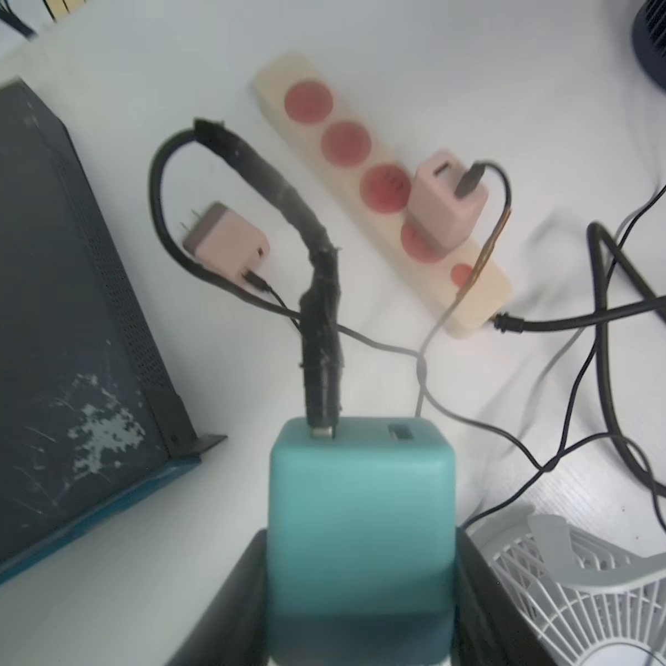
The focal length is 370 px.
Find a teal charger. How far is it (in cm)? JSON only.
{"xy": [361, 521], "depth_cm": 7.6}
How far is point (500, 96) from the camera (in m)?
0.320
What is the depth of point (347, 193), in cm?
26.8
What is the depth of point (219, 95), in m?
0.320
